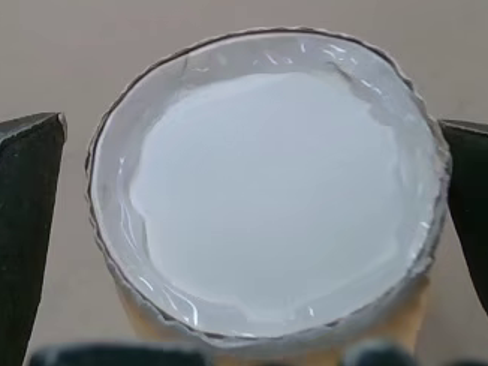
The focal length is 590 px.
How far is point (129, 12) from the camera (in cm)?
21.5
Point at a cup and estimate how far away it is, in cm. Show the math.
Location: (268, 170)
Edges: (91, 215), (445, 205)
Size in pixels = √((445 − 91)² + (215 − 205)²) = 354 px
Physical size ≈ 5.0 cm
Distance from the camera = focal length × physical size ÷ size in pixels = 590 × 5.0 ÷ 354 = 8.3 cm
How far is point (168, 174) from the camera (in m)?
0.090
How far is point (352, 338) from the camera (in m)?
0.077
